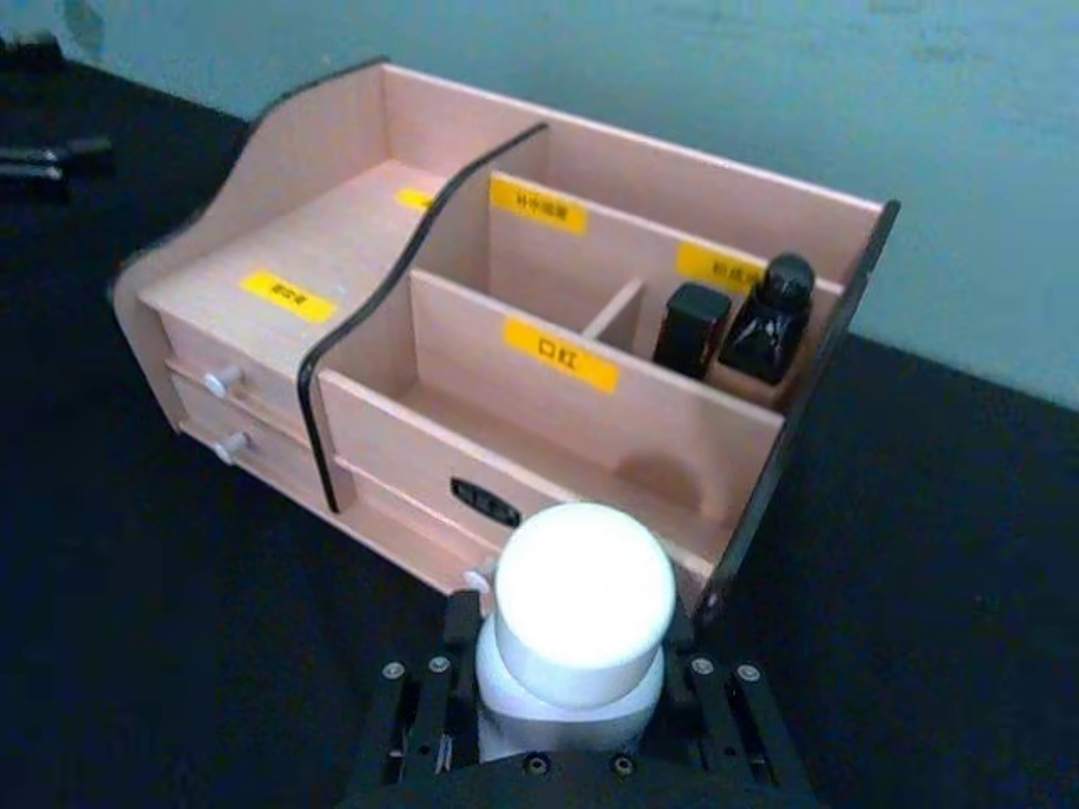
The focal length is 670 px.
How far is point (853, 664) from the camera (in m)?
0.273
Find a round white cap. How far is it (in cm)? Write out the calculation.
Location: (582, 580)
Edge pixels: (585, 503), (585, 707)
Size in pixels = 707 - 503 = 204 px
Actual size ≈ 3.8 cm
Distance from the camera = focal length × actual size / size in pixels = 670 × 3.8 / 204 = 12.5 cm
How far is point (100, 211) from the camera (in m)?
0.497
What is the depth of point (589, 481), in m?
0.278
